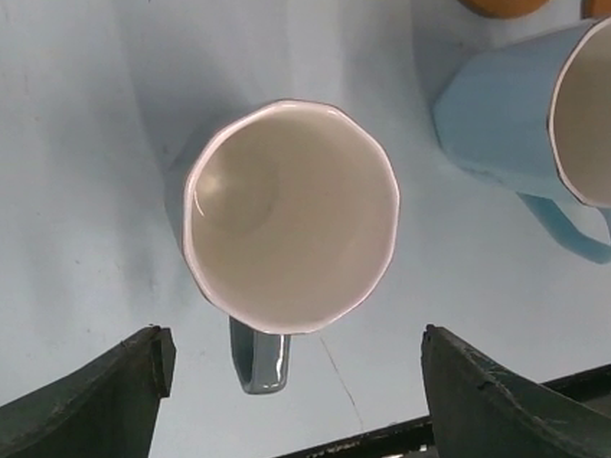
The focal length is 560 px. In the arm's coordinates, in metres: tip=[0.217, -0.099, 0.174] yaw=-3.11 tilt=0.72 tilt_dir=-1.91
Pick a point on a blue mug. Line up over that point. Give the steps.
Blue mug: pixel (580, 114)
Going straight down, the gripper lands at: (237, 278)
Offset right in the image ≈ 0.189 m
Offset up in the image ≈ 0.065 m
Image right, in the arm's axes = (cos(yaw), sin(yaw)) = (cos(-3.11), sin(-3.11)) = (-1.000, -0.032)
Image up, in the arm's axes = (-sin(yaw), cos(yaw)) = (0.032, -1.000)
Move = offset right * image right + offset up * image up = 0.189 * (-1.000, -0.032) + 0.065 * (0.032, -1.000) = (-0.187, -0.071) m
Target = tip + move = (0.217, -0.099) + (-0.187, -0.071) = (0.030, -0.170) m
Length of the move = sqrt((-0.187)^2 + (-0.071)^2) = 0.200 m
Lined up to begin with (within 0.02 m)? 0.200 >= 0.02, so no
